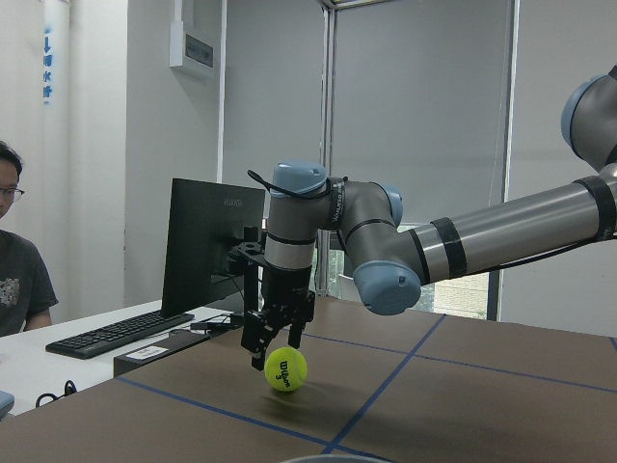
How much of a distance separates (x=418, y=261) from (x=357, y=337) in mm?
531

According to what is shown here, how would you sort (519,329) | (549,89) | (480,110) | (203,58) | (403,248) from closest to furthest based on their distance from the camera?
1. (403,248)
2. (519,329)
3. (549,89)
4. (480,110)
5. (203,58)

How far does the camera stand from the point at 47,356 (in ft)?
3.637

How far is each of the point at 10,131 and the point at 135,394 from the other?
213.8 cm

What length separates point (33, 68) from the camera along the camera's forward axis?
225.8cm

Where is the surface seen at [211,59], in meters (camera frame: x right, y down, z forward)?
(-0.594, -1.069, 2.747)

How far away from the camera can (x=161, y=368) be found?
2.600ft

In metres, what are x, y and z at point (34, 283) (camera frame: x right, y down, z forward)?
(-0.972, 0.176, 1.583)

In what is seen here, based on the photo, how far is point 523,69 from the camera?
2257 mm

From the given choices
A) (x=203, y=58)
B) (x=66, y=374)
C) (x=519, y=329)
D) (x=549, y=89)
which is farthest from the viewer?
(x=203, y=58)

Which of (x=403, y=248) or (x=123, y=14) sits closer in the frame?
(x=403, y=248)

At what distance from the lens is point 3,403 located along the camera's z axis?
2.588 ft

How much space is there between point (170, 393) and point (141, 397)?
4.3 centimetres

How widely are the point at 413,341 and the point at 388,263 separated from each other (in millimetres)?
531

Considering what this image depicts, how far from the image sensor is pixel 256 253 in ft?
2.362

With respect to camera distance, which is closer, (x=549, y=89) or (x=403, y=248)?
(x=403, y=248)

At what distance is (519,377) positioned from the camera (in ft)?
2.675

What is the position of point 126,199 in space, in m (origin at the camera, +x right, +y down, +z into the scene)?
(-0.928, -0.175, 2.285)

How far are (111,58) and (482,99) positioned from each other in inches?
75.91

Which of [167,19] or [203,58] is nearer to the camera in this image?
[167,19]

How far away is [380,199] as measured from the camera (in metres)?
0.625

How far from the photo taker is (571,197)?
0.518m

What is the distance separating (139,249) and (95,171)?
0.463 meters
